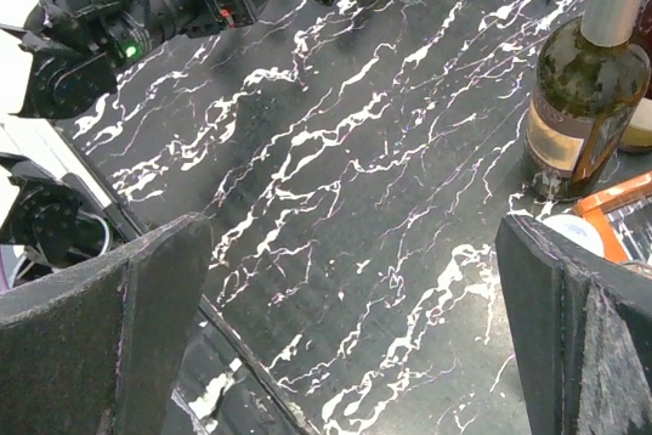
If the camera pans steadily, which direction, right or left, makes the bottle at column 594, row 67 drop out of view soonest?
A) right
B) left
B
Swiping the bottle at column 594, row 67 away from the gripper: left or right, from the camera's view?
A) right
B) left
A
